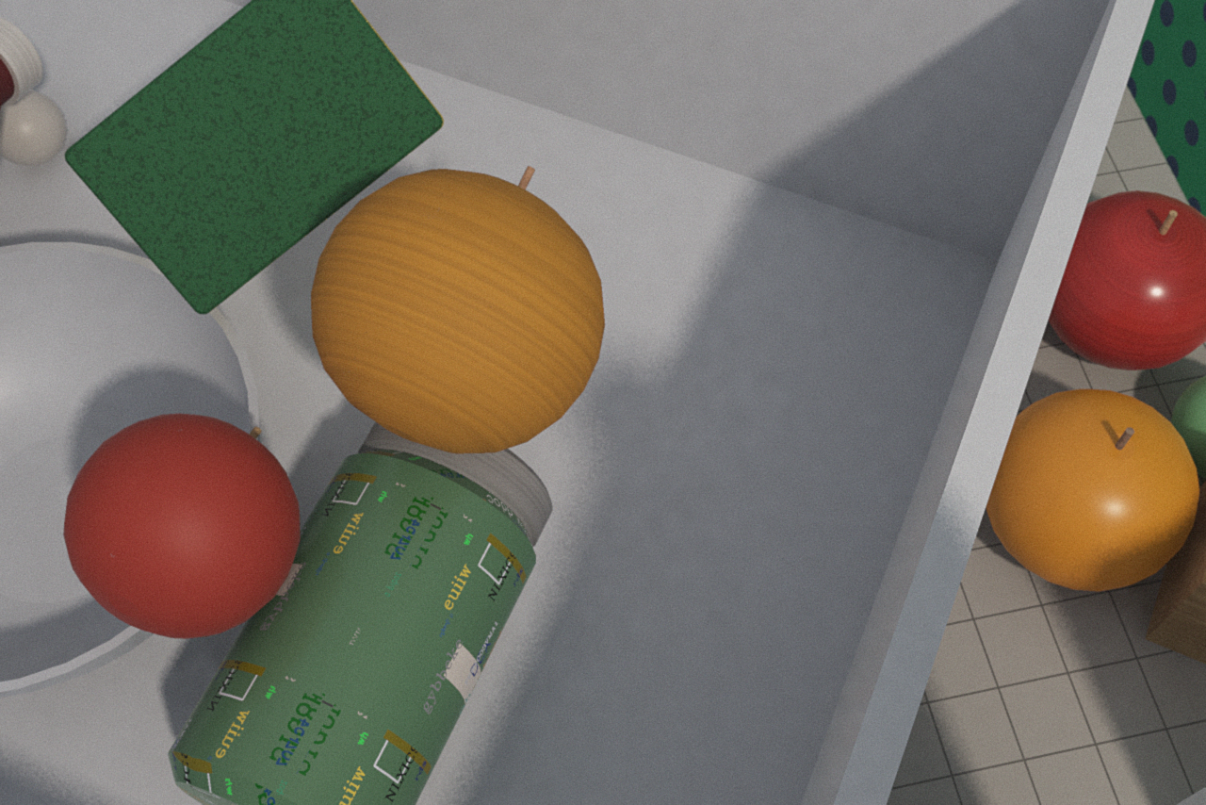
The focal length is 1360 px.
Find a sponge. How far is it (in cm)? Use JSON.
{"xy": [253, 141], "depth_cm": 41.8}
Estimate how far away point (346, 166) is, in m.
0.422
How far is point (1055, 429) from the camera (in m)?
0.428
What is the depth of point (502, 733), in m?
0.435
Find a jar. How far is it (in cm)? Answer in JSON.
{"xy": [369, 632], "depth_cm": 37.6}
